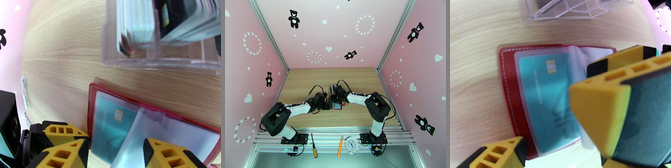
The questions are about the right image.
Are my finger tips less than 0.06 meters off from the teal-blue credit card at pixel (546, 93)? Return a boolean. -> true
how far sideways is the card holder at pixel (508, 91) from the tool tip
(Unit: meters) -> left: 0.04 meters
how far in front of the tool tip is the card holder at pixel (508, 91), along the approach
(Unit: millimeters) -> 15 millimeters
